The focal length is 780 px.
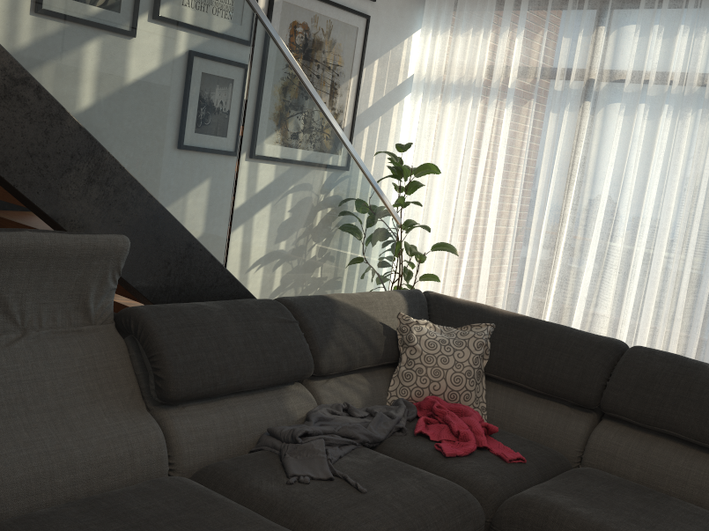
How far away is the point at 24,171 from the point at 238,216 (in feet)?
2.85

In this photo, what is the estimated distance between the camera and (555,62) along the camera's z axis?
15.7 ft

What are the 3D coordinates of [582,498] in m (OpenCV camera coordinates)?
(0.67, 0.69, 2.32)

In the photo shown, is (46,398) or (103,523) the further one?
(46,398)

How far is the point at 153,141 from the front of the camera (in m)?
2.52

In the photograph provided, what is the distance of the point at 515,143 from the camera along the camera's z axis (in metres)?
4.89

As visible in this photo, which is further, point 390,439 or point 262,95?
point 262,95

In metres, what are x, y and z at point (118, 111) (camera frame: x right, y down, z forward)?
(-0.73, -0.48, 2.40)

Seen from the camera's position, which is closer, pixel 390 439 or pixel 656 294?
pixel 390 439

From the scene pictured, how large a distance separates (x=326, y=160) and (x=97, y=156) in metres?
1.08

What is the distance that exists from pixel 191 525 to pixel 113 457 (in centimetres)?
37

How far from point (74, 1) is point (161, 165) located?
0.57 m

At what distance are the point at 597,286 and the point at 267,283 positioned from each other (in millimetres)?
2335

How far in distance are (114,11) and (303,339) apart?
122 centimetres

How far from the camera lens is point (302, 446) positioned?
228 centimetres

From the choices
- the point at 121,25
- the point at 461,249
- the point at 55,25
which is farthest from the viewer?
the point at 461,249

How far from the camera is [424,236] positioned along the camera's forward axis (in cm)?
526

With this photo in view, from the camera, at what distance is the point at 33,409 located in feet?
6.58

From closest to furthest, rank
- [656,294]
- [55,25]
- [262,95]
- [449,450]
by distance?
1. [55,25]
2. [449,450]
3. [262,95]
4. [656,294]

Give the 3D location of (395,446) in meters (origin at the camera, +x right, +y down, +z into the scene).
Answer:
(0.14, 0.59, 2.57)

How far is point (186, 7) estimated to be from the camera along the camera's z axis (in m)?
2.51

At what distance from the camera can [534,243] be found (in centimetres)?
476

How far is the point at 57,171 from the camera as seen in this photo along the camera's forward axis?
7.33 ft
